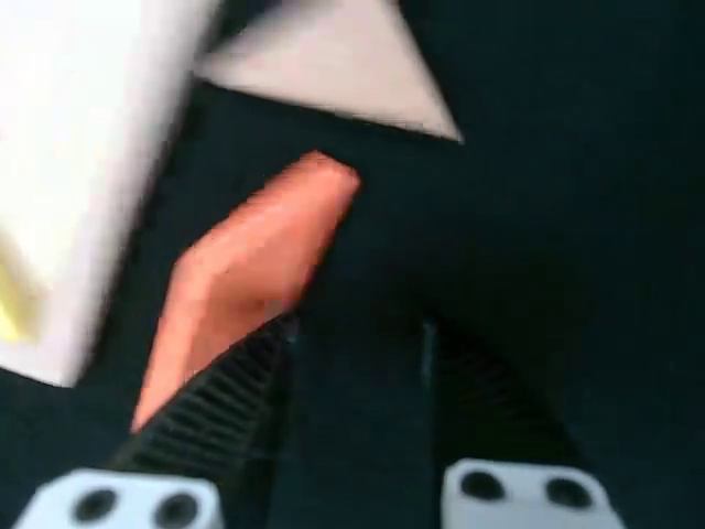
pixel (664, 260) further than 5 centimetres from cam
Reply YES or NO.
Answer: YES.
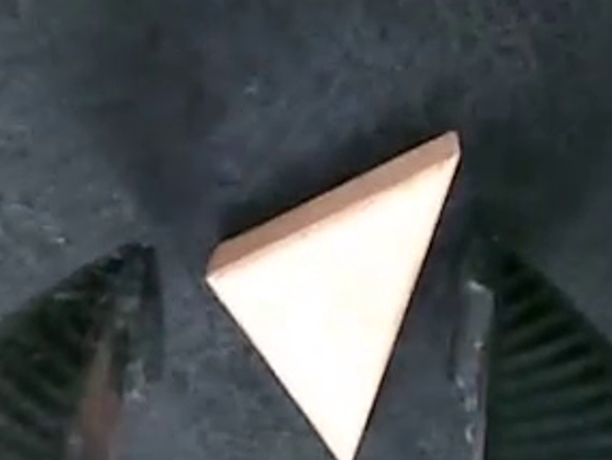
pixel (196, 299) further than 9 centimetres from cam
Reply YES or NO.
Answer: YES.
